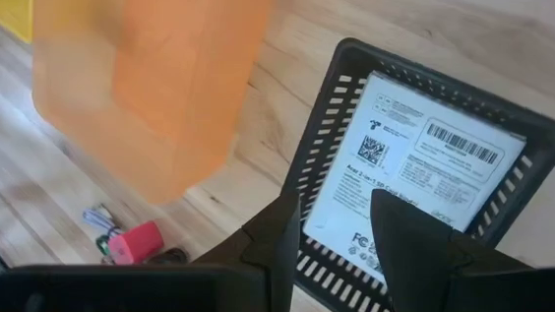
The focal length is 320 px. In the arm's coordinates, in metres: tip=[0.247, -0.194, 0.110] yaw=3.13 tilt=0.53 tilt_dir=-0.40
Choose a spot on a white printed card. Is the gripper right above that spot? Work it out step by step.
White printed card: at (417, 167)
Spot straight below the gripper: (397, 156)
Error right in the picture ≈ 0.012 m
Error up in the picture ≈ -0.006 m
Picture right, in the arm's axes = (cos(yaw), sin(yaw)) = (cos(3.13), sin(3.13)) = (-1.000, 0.012)
Picture up, in the arm's axes = (-sin(yaw), cos(yaw)) = (-0.012, -1.000)
Move = error right · picture right + error up · picture up = 0.012 · (-1.000, 0.012) + (-0.006) · (-0.012, -1.000) = (-0.012, 0.006) m
New position = tip + move = (0.247, -0.194) + (-0.012, 0.006) = (0.235, -0.188) m
Distance to move = √((-0.012)² + 0.006²) = 0.013 m
Lined up (within 0.02 m)? 0.013 < 0.02, so yes
